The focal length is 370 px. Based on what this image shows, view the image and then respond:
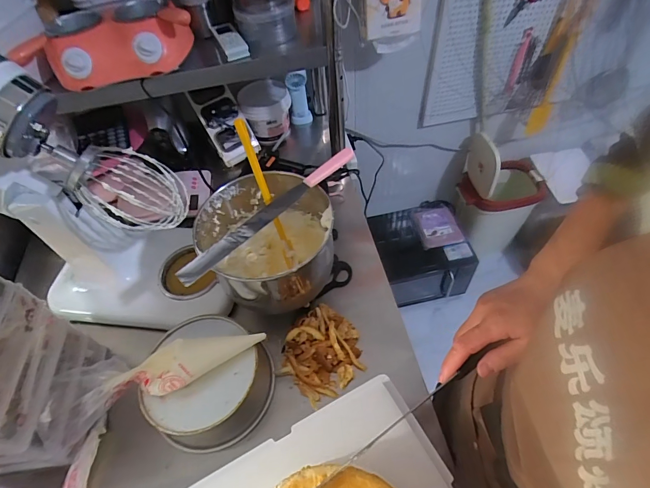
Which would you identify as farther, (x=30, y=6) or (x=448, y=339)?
(x=448, y=339)

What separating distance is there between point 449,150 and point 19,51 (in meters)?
1.175

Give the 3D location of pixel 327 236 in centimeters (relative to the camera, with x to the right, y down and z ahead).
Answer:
(0.4, -1.1, 56.3)

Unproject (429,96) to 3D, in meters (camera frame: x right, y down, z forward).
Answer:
(0.319, -0.449, 1.121)

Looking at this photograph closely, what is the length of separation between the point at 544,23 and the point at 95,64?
1104 millimetres

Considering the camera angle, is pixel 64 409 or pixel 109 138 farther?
pixel 109 138

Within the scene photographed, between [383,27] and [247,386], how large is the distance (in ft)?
2.681

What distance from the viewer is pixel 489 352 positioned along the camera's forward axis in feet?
1.238

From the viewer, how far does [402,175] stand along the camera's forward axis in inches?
54.84

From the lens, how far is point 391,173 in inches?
53.47

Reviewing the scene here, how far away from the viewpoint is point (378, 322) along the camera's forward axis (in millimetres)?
771

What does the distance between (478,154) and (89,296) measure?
1203 mm

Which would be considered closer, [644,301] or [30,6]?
[644,301]

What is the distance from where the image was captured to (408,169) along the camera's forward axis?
136.5cm

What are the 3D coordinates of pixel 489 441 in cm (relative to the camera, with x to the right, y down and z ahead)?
(18.4, 22.0, 41.1)

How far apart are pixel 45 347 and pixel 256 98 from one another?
2.345 ft

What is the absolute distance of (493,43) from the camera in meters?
1.034

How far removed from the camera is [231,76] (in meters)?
0.701

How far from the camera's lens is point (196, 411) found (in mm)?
543

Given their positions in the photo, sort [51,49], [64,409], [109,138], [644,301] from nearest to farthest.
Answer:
[644,301] → [64,409] → [51,49] → [109,138]

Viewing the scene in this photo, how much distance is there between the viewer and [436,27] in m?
0.945

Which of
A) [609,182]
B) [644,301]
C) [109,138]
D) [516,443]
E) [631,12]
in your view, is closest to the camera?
[644,301]

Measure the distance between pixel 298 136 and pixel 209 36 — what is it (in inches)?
13.54
